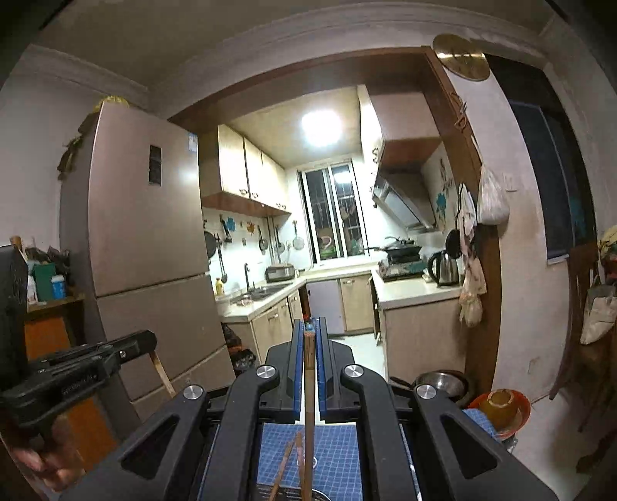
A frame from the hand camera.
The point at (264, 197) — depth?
The point at (264, 197) is at a depth of 2.34 metres.
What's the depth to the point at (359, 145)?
Measured from the camera, the point at (359, 145) is 2.69 metres away.
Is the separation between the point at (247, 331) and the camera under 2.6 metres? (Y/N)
Y
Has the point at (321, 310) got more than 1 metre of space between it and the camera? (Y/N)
Y
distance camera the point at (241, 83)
The range from the camera to the point at (241, 83) is 1.02 metres.
